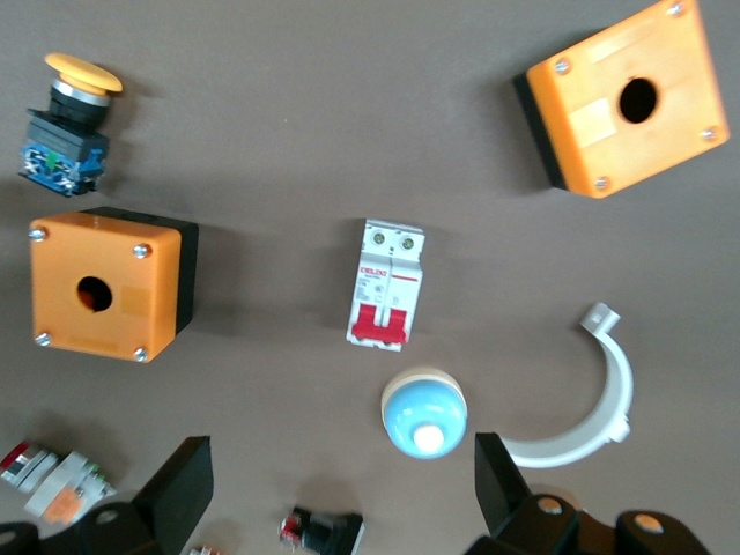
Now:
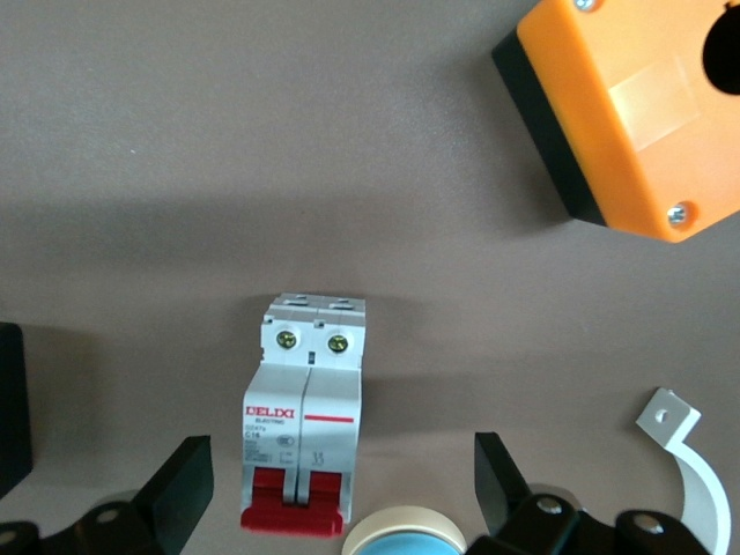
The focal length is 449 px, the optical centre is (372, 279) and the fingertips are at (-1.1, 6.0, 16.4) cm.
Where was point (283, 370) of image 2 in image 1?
[376, 256]
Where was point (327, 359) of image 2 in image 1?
[400, 252]
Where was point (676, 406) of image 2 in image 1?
[606, 312]
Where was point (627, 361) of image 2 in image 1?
[577, 282]
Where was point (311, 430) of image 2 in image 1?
[394, 284]
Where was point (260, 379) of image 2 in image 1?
[365, 257]
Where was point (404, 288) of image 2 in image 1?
[444, 222]
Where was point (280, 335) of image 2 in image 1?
[375, 235]
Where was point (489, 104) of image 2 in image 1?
[507, 111]
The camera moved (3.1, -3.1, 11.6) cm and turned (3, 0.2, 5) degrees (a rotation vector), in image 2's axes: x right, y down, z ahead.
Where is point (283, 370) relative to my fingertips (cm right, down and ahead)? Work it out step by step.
In image 1: (376, 256)
Lens distortion: small
With the camera's turn undone = (376, 256) rotated by (-3, -0.2, -5) degrees = (373, 279)
Parallax in y = 279 - 370 = -91 px
Pixels from centre = 279 - 279 = 0 px
Depth = (focal length × move down - pixels from centre × move ahead) / parallax = (449 × (-3.1) - 0 × 11.6) / (-91) = (-1391.9 - 0) / (-91) = -1391.9 / (-91) = 15.3 cm
Right of the camera = (x - centre x) × depth / focal length = (283 - 372) × 15.3 / 449 = -3.0 cm
Down from the camera = (y - centre y) × depth / focal length = (370 - 279) × 15.3 / 449 = 3.1 cm
Offset = (right, down, depth) - fingertips = (-3.0, 3.1, 15.3) - (-1.1, 6.0, 16.4) = (-1.9, -2.9, -1.1) cm
Between the fingers? no
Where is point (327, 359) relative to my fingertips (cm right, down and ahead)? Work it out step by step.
In image 1: (400, 252)
Lens distortion: small
With the camera's turn undone = (400, 252) rotated by (-3, -0.2, -5) degrees = (397, 273)
Parallax in y = 273 - 359 = -86 px
Pixels from centre = 273 - 279 = -6 px
Depth = (focal length × move down - pixels from centre × move ahead) / parallax = (449 × (-3.1) - (-6) × 11.6) / (-86) = (-1391.9 - (-69.6)) / (-86) = -1322.3 / (-86) = 15.4 cm
Right of the camera = (x - centre x) × depth / focal length = (327 - 372) × 15.4 / 449 = -1.5 cm
Down from the camera = (y - centre y) × depth / focal length = (359 - 279) × 15.4 / 449 = 2.7 cm
Offset = (right, down, depth) - fingertips = (-1.5, 2.7, 15.4) - (-1.1, 6.0, 16.4) = (-0.4, -3.3, -1.0) cm
Between the fingers? no
